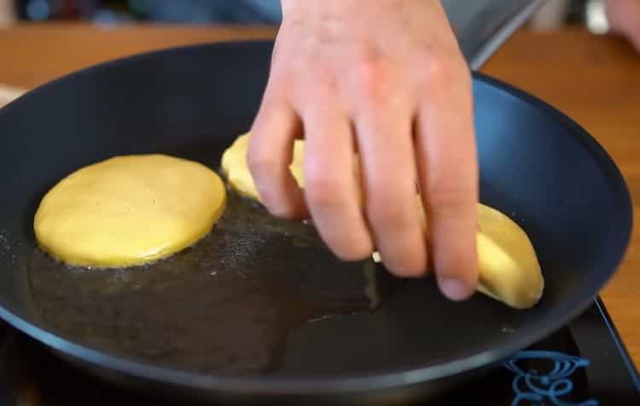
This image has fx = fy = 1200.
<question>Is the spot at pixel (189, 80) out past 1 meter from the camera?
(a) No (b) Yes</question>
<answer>a</answer>
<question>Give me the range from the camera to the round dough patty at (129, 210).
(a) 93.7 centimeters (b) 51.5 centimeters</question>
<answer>b</answer>
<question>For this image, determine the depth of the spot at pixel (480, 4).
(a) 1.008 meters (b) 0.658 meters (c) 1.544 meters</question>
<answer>b</answer>
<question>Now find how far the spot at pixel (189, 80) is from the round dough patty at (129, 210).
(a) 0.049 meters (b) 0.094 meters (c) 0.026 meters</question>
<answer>b</answer>
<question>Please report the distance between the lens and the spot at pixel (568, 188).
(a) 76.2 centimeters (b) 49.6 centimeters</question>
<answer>b</answer>
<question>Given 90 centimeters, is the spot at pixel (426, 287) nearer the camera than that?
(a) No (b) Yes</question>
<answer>b</answer>
